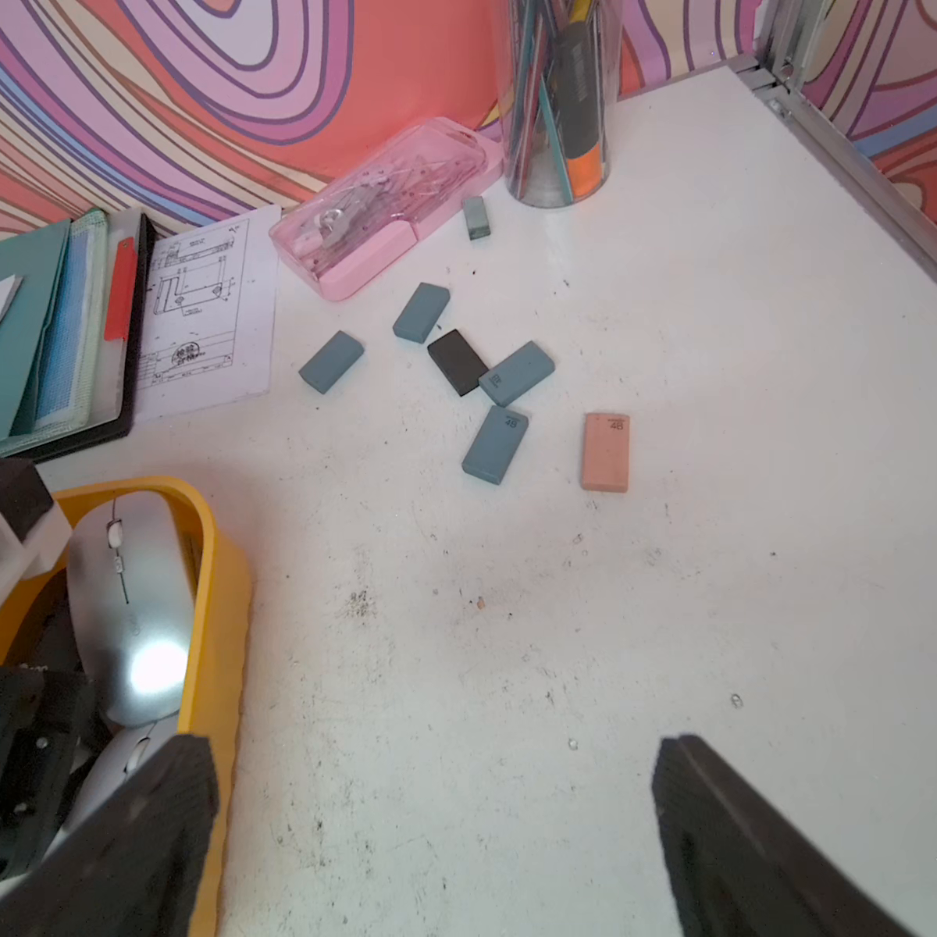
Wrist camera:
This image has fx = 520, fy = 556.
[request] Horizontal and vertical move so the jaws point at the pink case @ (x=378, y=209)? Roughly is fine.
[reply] 0.06 metres left; 0.07 metres up
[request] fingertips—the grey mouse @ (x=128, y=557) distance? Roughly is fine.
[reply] 0.25 metres
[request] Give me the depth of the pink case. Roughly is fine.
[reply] 0.45 metres
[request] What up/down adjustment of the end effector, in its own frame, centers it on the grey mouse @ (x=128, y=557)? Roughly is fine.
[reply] 0.08 metres down
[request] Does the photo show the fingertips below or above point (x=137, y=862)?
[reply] above
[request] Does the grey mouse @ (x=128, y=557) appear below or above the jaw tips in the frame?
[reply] above
